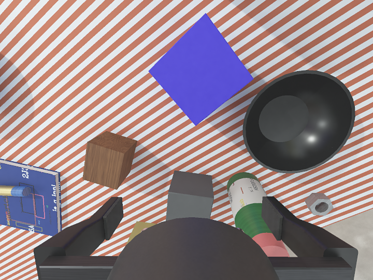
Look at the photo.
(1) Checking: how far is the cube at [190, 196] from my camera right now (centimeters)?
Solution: 20.3 centimeters
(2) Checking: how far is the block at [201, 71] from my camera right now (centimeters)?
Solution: 14.9 centimeters
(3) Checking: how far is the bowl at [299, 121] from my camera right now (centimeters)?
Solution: 21.3 centimeters
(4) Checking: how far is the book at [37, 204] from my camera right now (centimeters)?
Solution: 27.9 centimeters
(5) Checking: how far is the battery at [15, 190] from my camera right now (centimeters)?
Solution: 25.7 centimeters
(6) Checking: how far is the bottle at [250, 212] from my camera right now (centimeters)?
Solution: 17.6 centimeters
